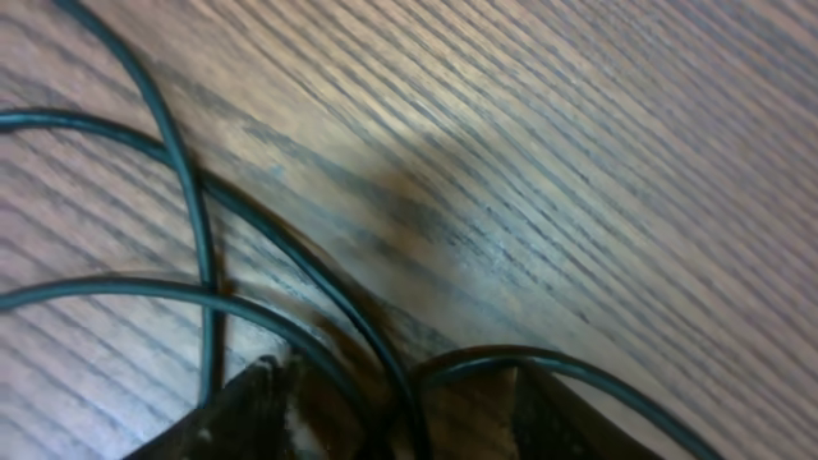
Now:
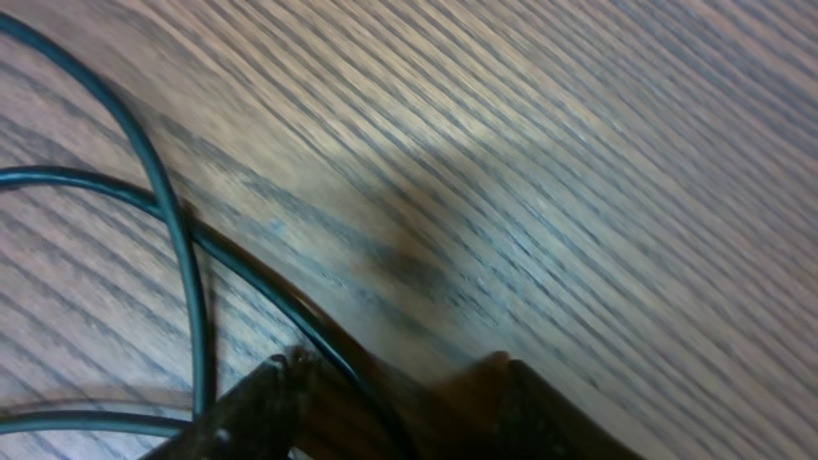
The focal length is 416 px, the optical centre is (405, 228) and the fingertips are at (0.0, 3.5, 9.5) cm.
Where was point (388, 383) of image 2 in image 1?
[386, 318]
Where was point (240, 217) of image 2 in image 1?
[241, 162]
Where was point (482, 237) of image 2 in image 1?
[477, 179]
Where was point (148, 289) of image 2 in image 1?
[152, 233]
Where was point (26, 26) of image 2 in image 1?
out of view
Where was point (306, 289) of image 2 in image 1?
[306, 229]
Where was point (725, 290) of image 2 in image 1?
[709, 228]
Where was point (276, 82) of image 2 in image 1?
[272, 28]
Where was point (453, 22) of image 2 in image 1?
out of view
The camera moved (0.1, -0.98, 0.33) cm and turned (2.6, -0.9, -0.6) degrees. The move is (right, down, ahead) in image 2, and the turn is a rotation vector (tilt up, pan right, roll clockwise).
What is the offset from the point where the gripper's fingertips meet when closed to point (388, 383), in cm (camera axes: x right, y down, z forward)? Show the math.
In image 1: (386, 318)
Lens distortion: small
Without the rotation = (386, 318) rotated by (-2.6, 0.9, 0.6) degrees = (391, 338)
Shift in y = 338 − 383 = -45 px
Pixels from centre = 338 − 228 = 110 px
Depth = (focal length × move down − pixels from centre × move ahead) / shift = (416 × (-0.98) − 110 × 0.33) / (-45) = (-407.68 − 36.3) / (-45) = -443.98 / (-45) = 9.9 cm
Right of the camera = (x − centre x) × depth / focal length = (388 − 405) × 9.9 / 416 = -0.4 cm
Down from the camera = (y − centre y) × depth / focal length = (383 − 228) × 9.9 / 416 = 3.7 cm
Offset = (right, down, depth) − fingertips = (-0.4, 3.7, 9.9) − (0.0, 3.5, 9.5) = (-0.4, 0.2, 0.4) cm
Between the fingers? yes
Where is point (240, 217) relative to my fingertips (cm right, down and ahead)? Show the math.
In image 1: (241, 162)
Lens distortion: small
Without the rotation = (241, 162) rotated by (-2.6, 0.9, 0.6) degrees = (250, 180)
Shift in y = 180 − 217 = -37 px
Pixels from centre = 180 − 228 = -48 px
Depth = (focal length × move down − pixels from centre × move ahead) / shift = (416 × (-0.98) − (-48) × 0.33) / (-37) = (-407.68 − (-15.84)) / (-37) = -391.84 / (-37) = 10.6 cm
Right of the camera = (x − centre x) × depth / focal length = (240 − 405) × 10.6 / 416 = -4.2 cm
Down from the camera = (y − centre y) × depth / focal length = (217 − 228) × 10.6 / 416 = -0.3 cm
Offset = (right, down, depth) − fingertips = (-4.2, -0.3, 10.6) − (0.0, 3.5, 9.5) = (-4.2, -3.8, 1.1) cm
Between the fingers? no
